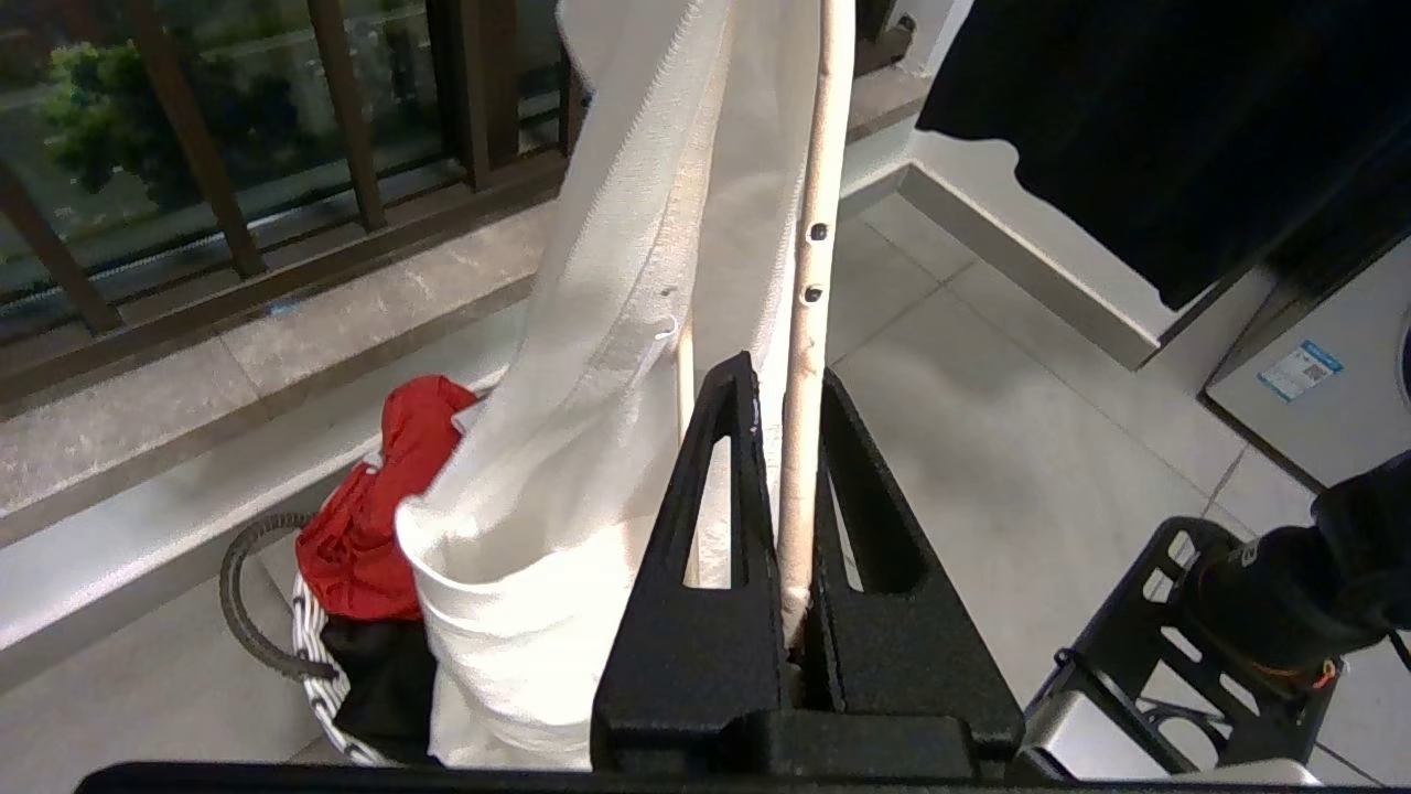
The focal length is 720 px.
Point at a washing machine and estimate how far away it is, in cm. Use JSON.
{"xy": [1315, 393], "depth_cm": 121.0}
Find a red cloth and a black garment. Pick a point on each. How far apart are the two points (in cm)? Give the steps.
Red cloth: pixel (355, 569), depth ≈ 57.0 cm
Black garment: pixel (379, 652), depth ≈ 56.0 cm
Difference across the image ≈ 6.7 cm
Depth difference = 57.0 − 56.0 = 1.0 cm
Straight-line distance = √(difference across the image² + depth difference²) = √(6.7² + 1.0²) = 6.8 cm
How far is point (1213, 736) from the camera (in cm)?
48.3
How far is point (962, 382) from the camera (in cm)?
125.0
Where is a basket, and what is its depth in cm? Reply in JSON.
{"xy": [305, 665], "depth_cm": 53.0}
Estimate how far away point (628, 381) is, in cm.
18.1
